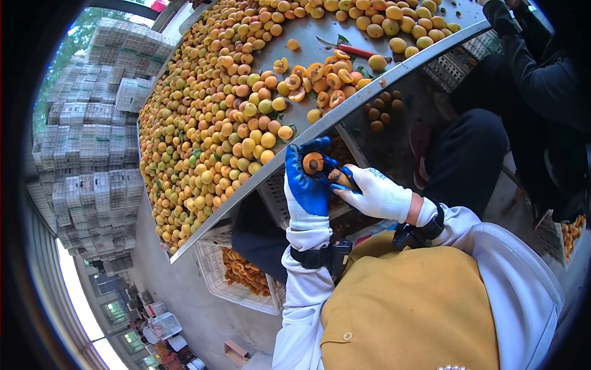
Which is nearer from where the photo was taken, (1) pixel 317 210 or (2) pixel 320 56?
(1) pixel 317 210

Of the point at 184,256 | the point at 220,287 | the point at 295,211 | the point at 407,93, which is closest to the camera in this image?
the point at 295,211

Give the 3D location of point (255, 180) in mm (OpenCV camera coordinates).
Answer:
(-135, -14, 448)

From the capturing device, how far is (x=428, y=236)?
0.883 feet

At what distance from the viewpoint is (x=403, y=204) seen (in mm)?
269

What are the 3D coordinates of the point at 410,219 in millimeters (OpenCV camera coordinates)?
(160, 53, 272)

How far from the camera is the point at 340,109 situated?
35.2cm

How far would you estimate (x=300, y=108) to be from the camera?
45.6 centimetres

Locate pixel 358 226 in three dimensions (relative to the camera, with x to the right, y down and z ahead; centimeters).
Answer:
(21.2, 17.5, 80.9)

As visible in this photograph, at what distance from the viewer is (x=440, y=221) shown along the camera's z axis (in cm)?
25.7

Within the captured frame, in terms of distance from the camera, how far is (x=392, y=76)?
30.1 cm

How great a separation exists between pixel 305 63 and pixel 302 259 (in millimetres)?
467

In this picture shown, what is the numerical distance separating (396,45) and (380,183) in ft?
1.061

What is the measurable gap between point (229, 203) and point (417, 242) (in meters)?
0.465

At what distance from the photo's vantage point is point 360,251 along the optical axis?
382mm

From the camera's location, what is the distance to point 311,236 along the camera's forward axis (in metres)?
0.304

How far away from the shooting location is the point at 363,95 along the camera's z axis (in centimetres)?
33.1

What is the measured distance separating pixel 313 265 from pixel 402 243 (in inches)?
6.18

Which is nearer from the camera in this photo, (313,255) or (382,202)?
(382,202)

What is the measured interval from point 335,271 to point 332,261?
0.026 meters

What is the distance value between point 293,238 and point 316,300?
0.440 feet

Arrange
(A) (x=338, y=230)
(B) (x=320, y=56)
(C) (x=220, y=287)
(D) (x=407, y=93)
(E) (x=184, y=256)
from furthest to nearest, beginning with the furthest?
(E) (x=184, y=256)
(C) (x=220, y=287)
(A) (x=338, y=230)
(D) (x=407, y=93)
(B) (x=320, y=56)

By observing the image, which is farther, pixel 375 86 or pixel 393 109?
pixel 393 109
